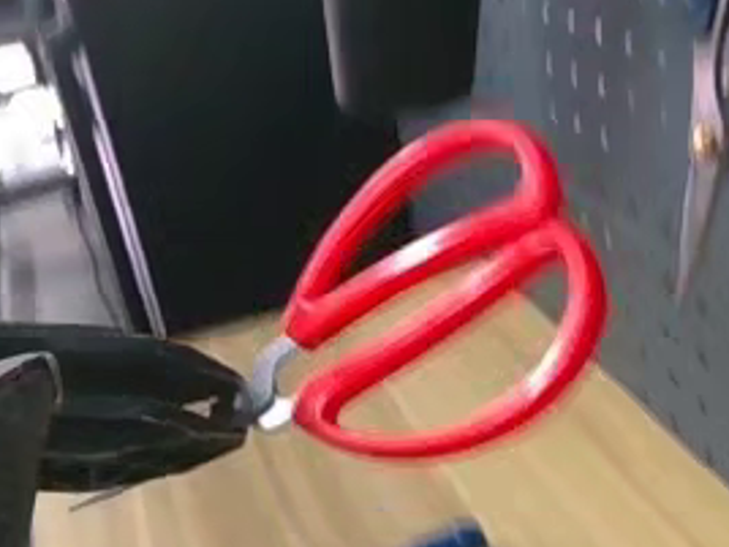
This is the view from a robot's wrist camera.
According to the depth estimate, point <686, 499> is 0.451 m from the camera.
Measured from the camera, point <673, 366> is 0.471 m away.
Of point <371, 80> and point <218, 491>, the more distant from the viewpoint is point <218, 491>.
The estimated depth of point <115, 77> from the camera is 0.846 m.
